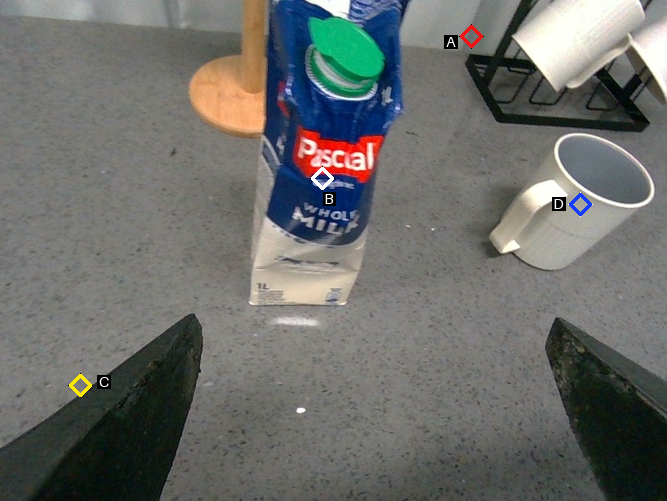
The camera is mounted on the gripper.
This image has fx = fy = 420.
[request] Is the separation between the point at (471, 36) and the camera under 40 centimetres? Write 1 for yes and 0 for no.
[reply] 0
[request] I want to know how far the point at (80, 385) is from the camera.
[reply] Roughly 25.5 centimetres
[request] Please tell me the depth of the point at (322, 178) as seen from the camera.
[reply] Roughly 18.3 centimetres
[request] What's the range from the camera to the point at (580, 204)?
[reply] Roughly 31.0 centimetres
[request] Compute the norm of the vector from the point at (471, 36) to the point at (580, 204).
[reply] Roughly 39.8 centimetres
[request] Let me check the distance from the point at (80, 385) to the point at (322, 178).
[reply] Roughly 20.3 centimetres
